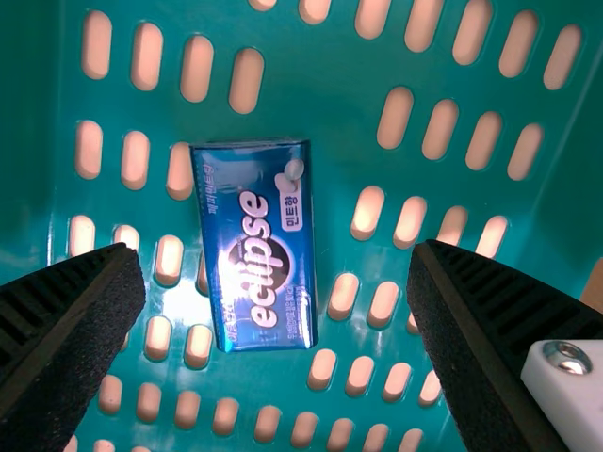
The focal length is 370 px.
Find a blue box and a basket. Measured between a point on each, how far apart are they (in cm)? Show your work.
Blue box: at (256, 221), depth ≈ 12.1 cm
Basket: at (447, 112), depth ≈ 13.7 cm
Offset in the image plane ≈ 8.0 cm
Depth offset = 13.7 - 12.1 = 1.6 cm
Total distance = sqrt(offset in the image plane^2 + depth offset^2) = sqrt(8.0^2 + 1.6^2) = 8.2 cm
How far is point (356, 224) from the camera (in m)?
0.147
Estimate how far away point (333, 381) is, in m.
0.167
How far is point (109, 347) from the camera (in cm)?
9.7
